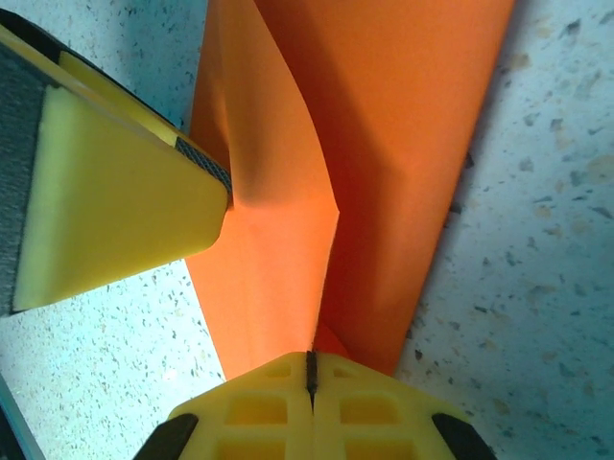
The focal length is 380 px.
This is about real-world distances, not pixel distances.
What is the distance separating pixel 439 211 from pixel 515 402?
0.138 feet

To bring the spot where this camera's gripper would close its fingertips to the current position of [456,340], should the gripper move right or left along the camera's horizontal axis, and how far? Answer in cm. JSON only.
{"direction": "right", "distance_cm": 3.1}

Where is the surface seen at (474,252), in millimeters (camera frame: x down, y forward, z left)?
(4, 78, -35)

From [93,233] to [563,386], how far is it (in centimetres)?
8.9

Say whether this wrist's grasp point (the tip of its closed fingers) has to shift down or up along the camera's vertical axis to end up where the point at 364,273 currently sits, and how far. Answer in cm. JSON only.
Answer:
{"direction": "up", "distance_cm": 2.5}

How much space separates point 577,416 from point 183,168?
0.088 m

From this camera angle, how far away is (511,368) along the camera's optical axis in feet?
0.249

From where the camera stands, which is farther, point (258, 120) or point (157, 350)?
point (157, 350)

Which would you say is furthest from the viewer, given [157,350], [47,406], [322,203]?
[47,406]

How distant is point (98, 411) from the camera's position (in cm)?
21.3

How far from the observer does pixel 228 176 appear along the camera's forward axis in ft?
0.385

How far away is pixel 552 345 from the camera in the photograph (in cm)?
7.1

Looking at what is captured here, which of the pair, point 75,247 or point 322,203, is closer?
point 75,247

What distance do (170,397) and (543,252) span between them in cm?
15.4

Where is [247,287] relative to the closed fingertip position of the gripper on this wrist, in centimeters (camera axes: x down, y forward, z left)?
(-2.0, 1.1, 1.8)

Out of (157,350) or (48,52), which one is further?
(157,350)

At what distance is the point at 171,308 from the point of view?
15.3 centimetres

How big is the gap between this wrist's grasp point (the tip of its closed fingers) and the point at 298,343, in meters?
0.008

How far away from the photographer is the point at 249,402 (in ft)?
0.230

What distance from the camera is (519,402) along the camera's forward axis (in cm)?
7.6

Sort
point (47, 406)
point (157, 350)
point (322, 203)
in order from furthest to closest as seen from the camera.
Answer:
point (47, 406)
point (157, 350)
point (322, 203)

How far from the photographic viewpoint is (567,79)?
0.066 meters

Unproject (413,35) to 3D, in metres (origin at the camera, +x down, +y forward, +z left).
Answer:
(-0.041, 0.078, -0.022)

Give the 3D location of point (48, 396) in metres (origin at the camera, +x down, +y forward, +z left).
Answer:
(0.117, 0.268, 0.187)

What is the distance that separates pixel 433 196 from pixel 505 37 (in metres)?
0.033

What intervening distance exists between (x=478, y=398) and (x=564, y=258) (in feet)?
0.115

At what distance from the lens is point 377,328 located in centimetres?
9.1
